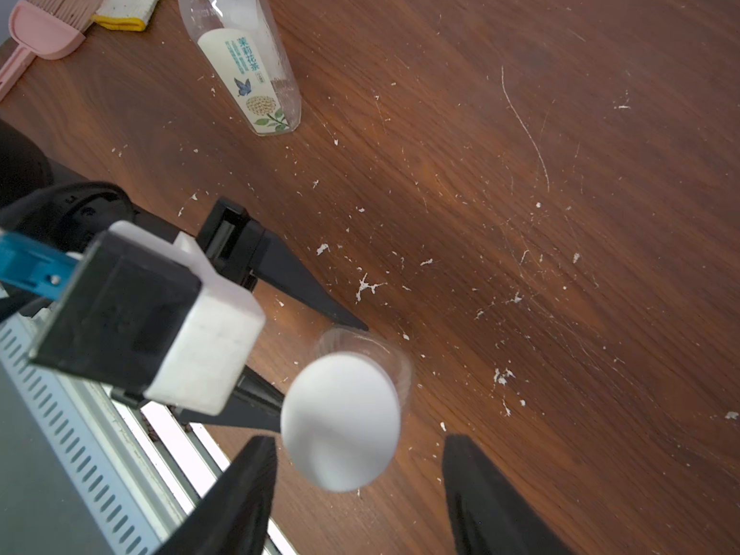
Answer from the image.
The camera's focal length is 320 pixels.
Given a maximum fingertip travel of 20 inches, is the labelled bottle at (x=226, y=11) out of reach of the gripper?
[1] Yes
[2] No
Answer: [2]
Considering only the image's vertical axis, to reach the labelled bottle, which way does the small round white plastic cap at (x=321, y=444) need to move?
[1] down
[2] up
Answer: [2]
